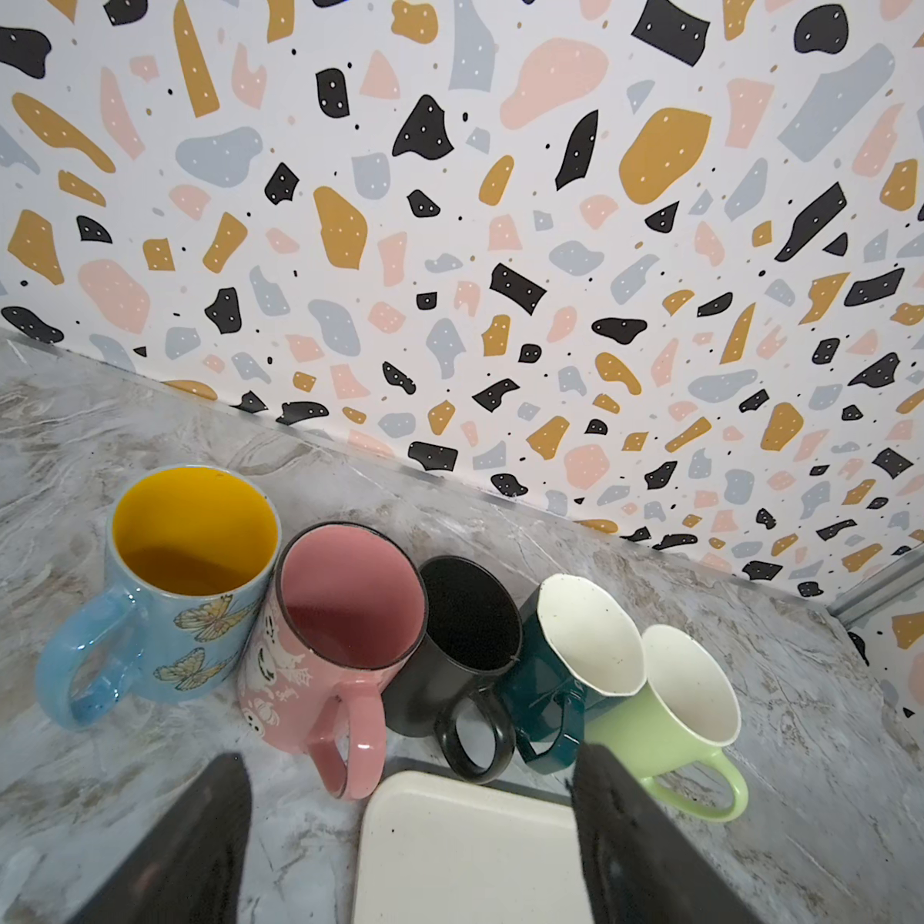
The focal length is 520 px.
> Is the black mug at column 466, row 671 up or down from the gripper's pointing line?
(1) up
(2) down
2
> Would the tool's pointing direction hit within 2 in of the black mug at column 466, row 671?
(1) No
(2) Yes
1
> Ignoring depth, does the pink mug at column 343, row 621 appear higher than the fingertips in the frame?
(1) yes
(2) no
1
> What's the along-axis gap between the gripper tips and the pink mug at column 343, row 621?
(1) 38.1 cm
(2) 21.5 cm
2
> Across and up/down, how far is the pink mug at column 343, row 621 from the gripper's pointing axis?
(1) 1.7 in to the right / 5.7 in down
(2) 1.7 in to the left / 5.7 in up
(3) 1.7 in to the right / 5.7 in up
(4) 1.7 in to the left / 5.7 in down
4
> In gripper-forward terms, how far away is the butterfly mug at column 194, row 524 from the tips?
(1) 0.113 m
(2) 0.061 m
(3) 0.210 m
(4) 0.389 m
3
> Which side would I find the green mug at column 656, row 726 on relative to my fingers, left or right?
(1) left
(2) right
2
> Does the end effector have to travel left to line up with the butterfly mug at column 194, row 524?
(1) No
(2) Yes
2
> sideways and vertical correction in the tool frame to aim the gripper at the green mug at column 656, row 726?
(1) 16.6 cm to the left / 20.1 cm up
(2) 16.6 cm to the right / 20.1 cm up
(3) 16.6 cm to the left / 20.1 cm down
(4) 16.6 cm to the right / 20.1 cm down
4
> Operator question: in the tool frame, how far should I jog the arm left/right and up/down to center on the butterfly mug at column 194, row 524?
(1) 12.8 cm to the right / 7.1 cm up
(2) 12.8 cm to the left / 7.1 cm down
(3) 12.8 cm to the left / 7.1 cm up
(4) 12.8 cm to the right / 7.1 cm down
2
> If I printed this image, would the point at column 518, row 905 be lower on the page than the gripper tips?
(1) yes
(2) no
1
